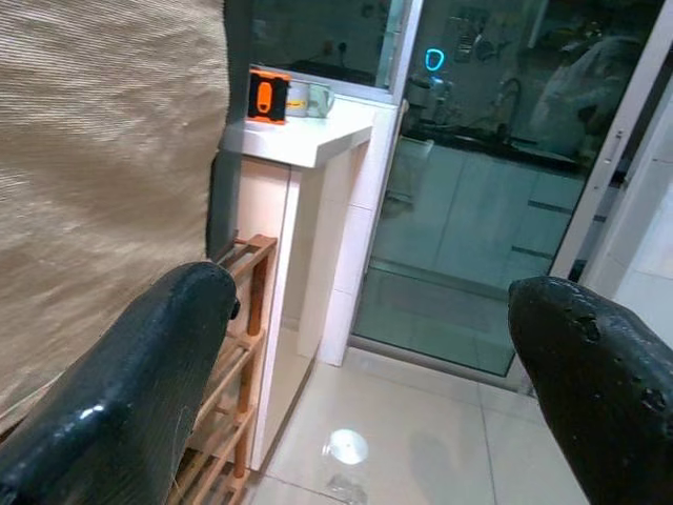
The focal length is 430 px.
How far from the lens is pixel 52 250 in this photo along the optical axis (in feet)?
0.860

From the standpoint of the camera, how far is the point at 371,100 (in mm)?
1076

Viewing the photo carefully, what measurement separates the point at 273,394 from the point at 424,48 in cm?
98.8

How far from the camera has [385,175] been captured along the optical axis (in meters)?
1.141

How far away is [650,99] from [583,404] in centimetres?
130.5

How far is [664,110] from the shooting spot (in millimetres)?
1032

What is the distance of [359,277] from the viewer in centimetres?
123.7

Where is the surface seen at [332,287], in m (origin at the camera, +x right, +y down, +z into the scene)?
(-0.005, 0.120, 1.248)

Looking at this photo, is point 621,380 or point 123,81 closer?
point 621,380

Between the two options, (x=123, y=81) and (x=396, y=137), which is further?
(x=396, y=137)

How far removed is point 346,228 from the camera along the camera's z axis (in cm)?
118.1

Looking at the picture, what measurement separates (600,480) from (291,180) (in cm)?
62.3

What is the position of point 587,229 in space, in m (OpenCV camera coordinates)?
(0.717, -0.048, 1.183)

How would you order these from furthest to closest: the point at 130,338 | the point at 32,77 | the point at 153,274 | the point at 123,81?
the point at 153,274
the point at 123,81
the point at 32,77
the point at 130,338

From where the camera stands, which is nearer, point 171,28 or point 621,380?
point 621,380

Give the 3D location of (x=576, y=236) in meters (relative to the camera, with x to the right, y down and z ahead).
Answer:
(0.694, -0.031, 1.197)

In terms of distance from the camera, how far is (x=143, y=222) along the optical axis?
0.345 metres

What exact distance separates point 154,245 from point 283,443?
2.737 feet

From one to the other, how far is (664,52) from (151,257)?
49.46 inches

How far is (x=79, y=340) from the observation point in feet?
0.994

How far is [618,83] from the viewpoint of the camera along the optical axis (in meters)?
1.085

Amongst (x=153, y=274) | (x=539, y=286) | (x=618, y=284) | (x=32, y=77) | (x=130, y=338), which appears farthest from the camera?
(x=618, y=284)

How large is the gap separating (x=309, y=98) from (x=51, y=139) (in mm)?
808
